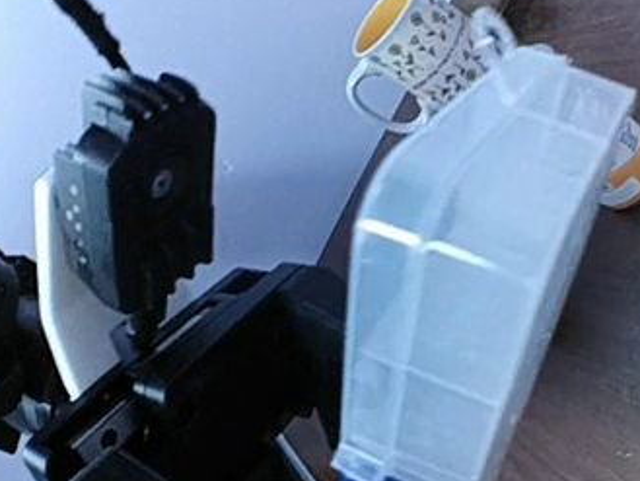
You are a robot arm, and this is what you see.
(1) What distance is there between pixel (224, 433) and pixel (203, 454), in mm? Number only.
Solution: 10
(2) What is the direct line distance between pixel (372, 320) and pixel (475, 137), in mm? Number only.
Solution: 28
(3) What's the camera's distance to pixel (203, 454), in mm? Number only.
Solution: 185
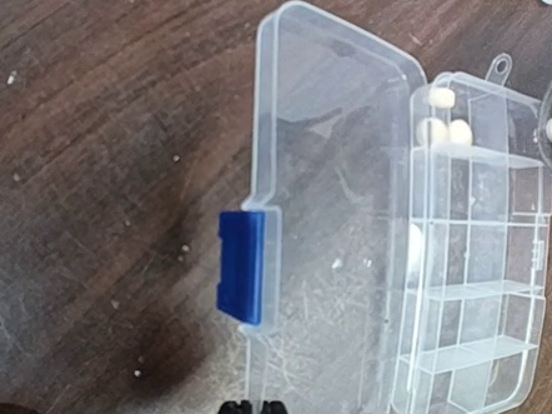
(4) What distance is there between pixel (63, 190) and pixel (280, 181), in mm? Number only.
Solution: 61
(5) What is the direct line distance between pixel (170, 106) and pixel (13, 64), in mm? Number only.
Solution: 49
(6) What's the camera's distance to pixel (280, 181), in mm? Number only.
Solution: 119
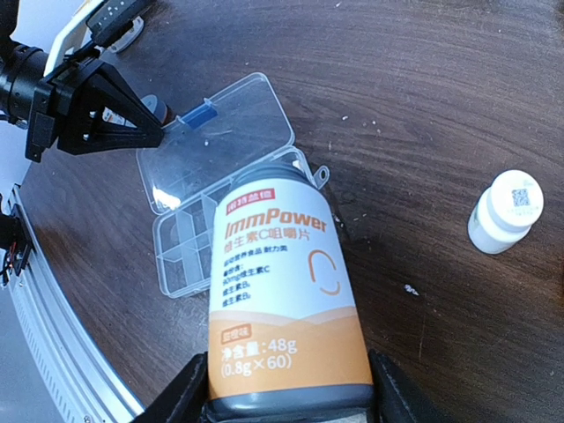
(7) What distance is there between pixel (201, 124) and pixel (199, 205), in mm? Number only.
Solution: 67
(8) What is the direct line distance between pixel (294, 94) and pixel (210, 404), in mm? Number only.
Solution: 220
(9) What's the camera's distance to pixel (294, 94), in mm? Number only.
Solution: 230
